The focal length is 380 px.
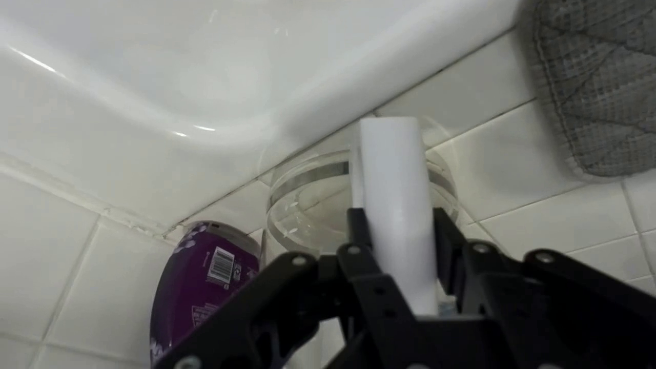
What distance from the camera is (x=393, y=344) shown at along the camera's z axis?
0.251ft

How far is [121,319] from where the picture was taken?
320mm

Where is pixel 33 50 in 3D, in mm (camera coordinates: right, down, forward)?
(-175, -80, 221)

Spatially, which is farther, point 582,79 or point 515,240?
point 515,240

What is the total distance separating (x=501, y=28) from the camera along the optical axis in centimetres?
19.5

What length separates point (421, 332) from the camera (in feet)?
0.262

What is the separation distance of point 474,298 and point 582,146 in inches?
7.66

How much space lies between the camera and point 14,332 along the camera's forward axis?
0.261 m

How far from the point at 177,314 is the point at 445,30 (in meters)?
0.268

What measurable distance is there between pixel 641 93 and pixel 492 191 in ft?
0.391

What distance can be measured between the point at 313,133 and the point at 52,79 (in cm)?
16.4

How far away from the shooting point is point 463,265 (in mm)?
125

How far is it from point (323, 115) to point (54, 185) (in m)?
0.238

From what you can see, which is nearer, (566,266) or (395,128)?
(566,266)

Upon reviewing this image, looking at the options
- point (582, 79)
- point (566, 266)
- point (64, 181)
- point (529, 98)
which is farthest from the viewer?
point (64, 181)

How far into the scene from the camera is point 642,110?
0.728 ft

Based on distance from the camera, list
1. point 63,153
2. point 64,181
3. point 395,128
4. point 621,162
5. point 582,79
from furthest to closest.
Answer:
point 64,181 > point 63,153 > point 621,162 > point 582,79 > point 395,128

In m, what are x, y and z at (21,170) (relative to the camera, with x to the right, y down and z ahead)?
(-0.245, -0.013, 0.298)

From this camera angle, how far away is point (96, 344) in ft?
0.978

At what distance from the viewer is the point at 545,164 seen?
10.97 inches

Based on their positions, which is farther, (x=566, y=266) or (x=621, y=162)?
(x=621, y=162)

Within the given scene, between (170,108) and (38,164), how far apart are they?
0.123 m

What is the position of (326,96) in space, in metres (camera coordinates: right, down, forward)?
(-0.003, -0.057, 0.235)
